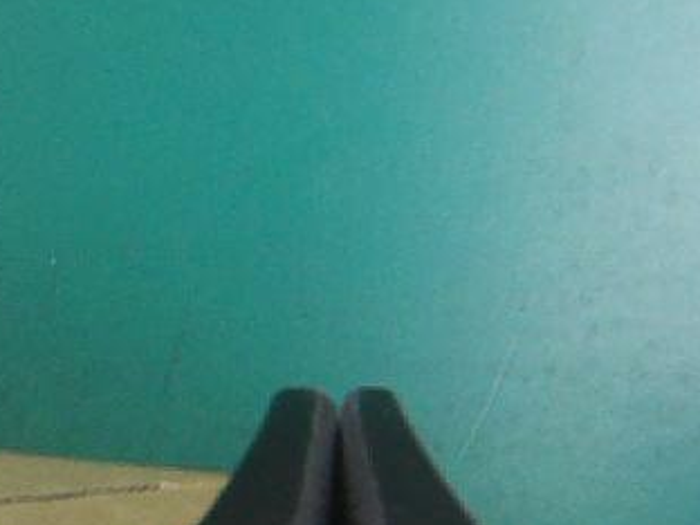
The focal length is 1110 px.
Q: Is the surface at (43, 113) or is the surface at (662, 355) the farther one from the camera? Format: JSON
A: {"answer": "surface at (43, 113)"}
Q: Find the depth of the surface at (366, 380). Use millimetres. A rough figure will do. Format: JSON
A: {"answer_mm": 285}
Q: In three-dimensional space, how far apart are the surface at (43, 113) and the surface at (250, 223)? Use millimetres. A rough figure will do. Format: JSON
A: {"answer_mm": 80}
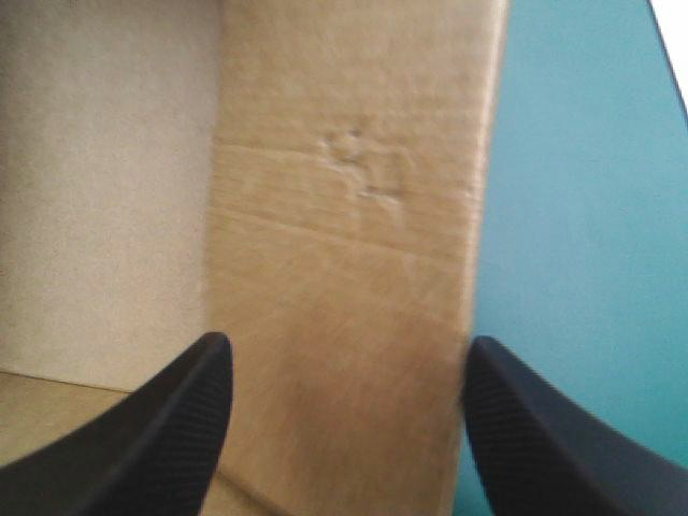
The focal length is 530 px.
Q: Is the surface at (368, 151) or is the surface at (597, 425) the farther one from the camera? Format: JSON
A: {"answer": "surface at (368, 151)"}
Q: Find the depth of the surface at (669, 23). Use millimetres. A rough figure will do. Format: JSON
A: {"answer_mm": 234}
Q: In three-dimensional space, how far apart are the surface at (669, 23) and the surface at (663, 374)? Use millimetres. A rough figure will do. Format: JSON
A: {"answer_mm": 153}
